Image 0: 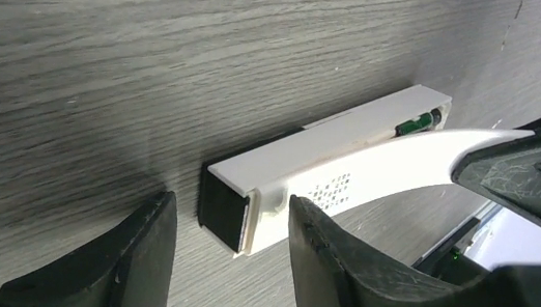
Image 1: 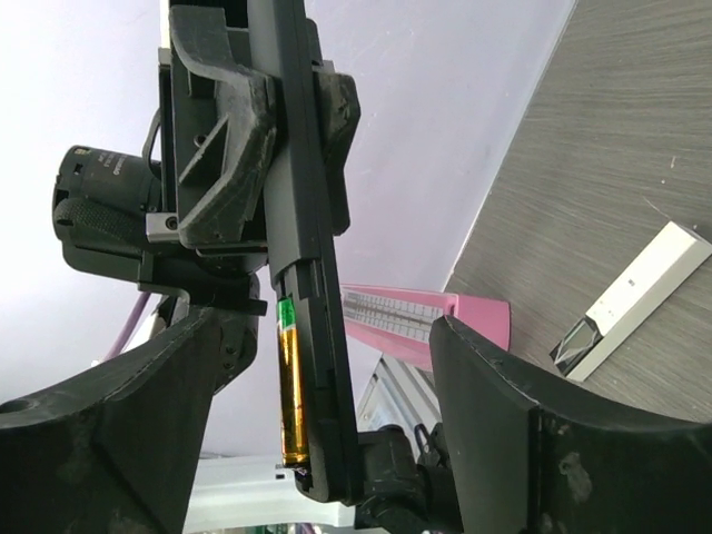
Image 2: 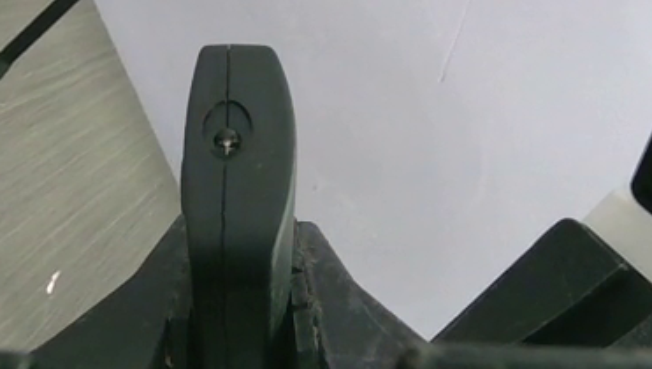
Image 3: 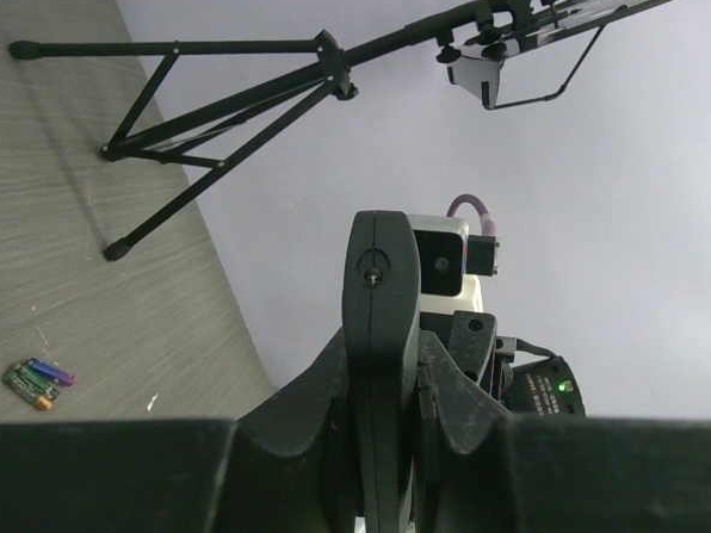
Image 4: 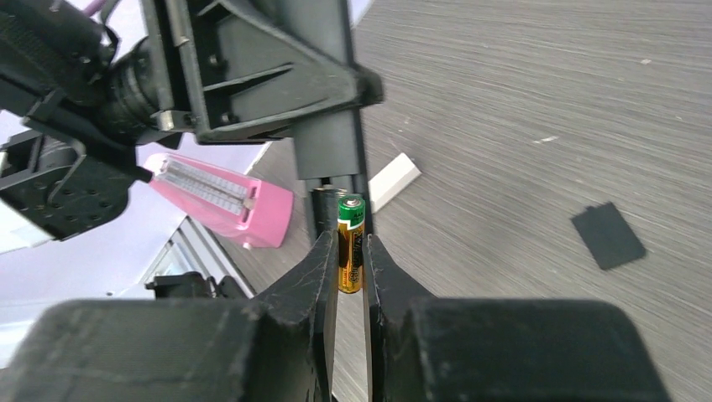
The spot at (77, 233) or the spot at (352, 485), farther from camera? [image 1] The spot at (77, 233) is the more distant one.
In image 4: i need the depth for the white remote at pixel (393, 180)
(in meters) Roughly 0.458 m from the viewpoint.
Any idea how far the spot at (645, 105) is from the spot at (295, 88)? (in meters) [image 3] I'd say 0.524 m.
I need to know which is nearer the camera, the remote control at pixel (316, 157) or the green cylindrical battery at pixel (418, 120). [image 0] It's the remote control.
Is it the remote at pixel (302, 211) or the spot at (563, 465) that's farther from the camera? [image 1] It's the remote at pixel (302, 211).
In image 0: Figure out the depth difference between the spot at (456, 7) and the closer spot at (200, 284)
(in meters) Something like 0.054 m.
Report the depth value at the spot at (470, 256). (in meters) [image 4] Approximately 0.392 m.
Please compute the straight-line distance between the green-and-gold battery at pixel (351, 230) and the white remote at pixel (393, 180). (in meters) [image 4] 0.327 m
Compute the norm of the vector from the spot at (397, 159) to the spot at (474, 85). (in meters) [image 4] Best guess: 0.144 m.
